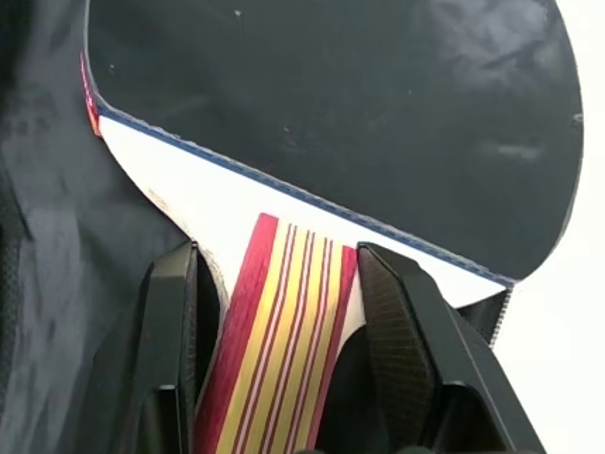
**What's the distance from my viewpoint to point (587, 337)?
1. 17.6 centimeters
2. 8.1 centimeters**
1

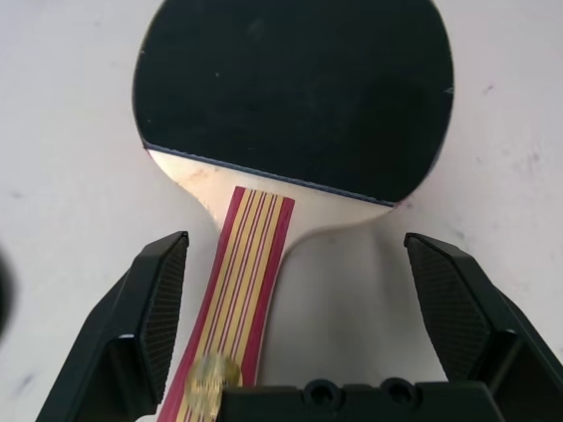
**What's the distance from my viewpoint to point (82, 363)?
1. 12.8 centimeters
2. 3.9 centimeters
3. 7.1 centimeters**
3

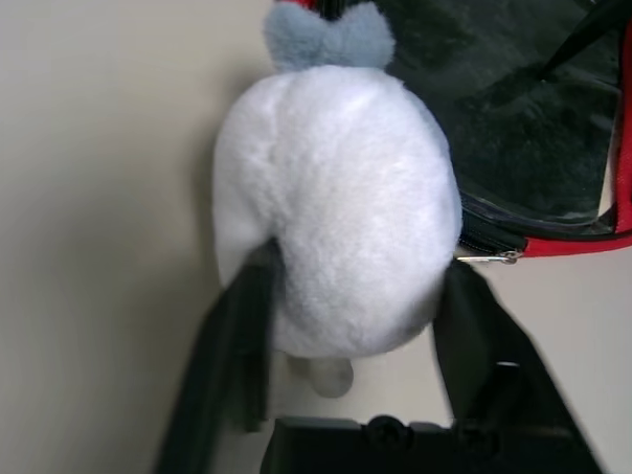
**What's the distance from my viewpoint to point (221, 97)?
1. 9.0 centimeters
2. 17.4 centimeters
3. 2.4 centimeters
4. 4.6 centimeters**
2

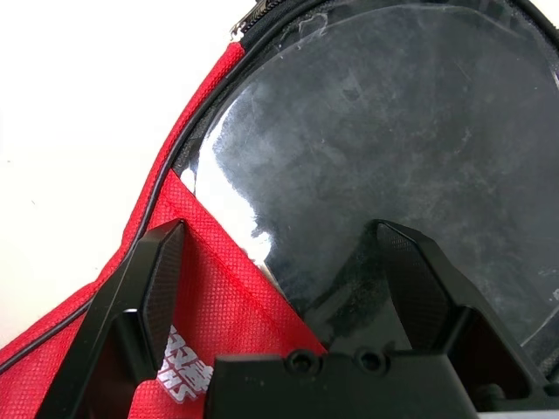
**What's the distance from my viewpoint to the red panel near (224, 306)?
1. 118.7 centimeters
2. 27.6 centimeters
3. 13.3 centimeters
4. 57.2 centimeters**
3

